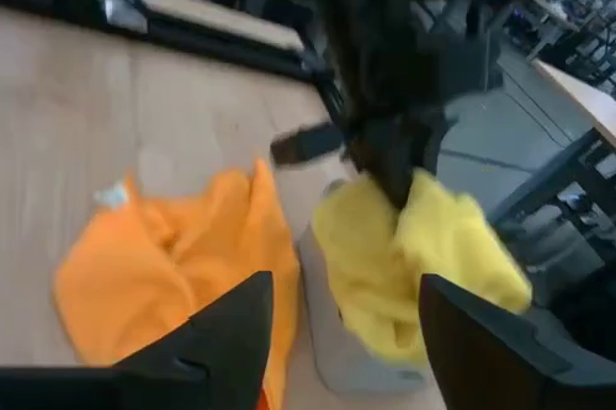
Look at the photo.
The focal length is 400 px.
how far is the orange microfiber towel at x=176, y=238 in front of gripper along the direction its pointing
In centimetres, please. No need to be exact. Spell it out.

Twenty-three centimetres

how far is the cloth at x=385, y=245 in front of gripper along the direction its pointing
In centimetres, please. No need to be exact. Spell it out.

Nineteen centimetres

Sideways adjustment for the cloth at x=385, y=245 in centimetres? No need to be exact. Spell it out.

Right: five centimetres

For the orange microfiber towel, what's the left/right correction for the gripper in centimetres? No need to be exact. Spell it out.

Left: thirteen centimetres

